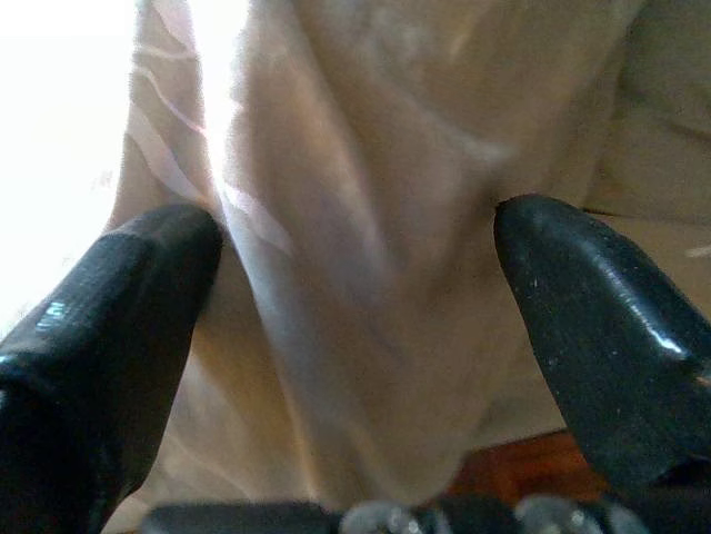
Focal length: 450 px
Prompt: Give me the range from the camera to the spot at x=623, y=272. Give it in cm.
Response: ~6.4cm

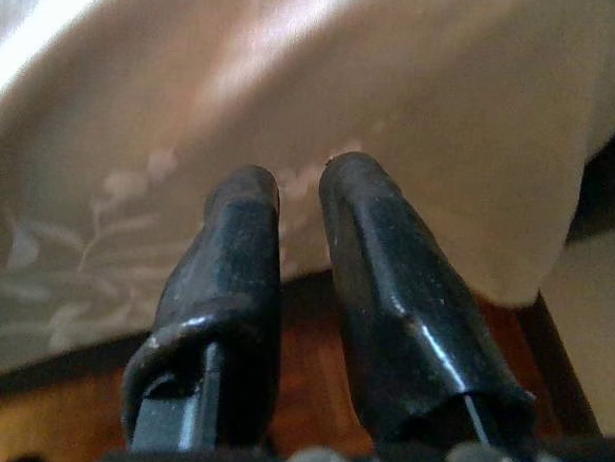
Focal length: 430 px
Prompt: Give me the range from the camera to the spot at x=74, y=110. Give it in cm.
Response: ~14.8cm

